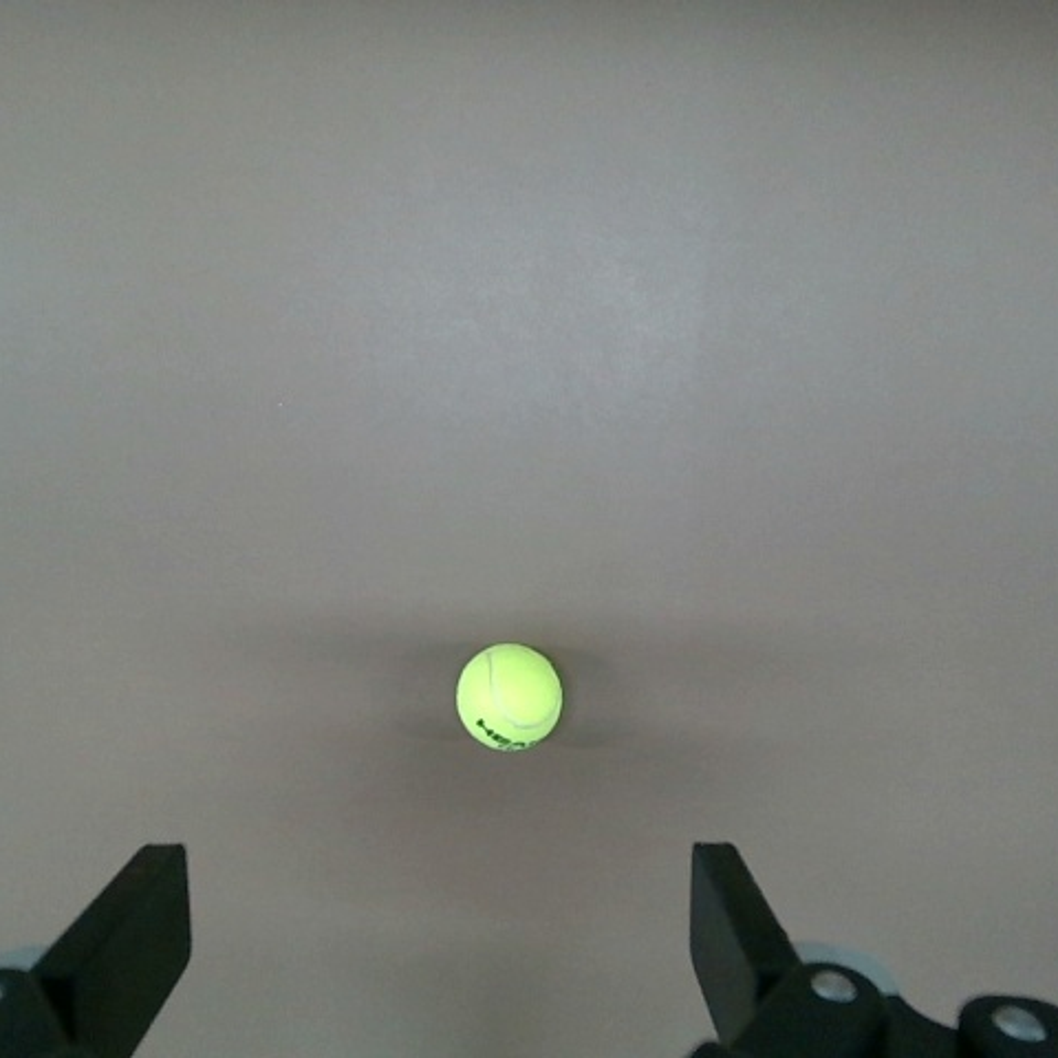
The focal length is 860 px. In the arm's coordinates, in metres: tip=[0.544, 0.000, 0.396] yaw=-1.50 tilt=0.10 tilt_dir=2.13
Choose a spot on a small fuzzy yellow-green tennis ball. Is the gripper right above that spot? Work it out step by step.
Small fuzzy yellow-green tennis ball: pixel (512, 693)
Spot straight below the gripper: (536, 549)
Error right in the picture ≈ -0.013 m
Error up in the picture ≈ -0.075 m
Picture right, in the arm's axes = (cos(yaw), sin(yaw)) = (cos(-1.50), sin(-1.50)) = (0.071, -0.997)
Picture up, in the arm's axes = (-sin(yaw), cos(yaw)) = (0.997, 0.071)
Move = error right × picture right + error up × picture up = -0.013 × (0.071, -0.997) + (-0.075) × (0.997, 0.071) = (-0.076, 0.008) m
Goal = tip + move = (0.544, 0.000) + (-0.076, 0.008) = (0.468, 0.008) m
Length of the move = √((-0.076)² + 0.008²) = 0.076 m
Lined up (within 0.02 m)? 0.076 ≥ 0.02, so no
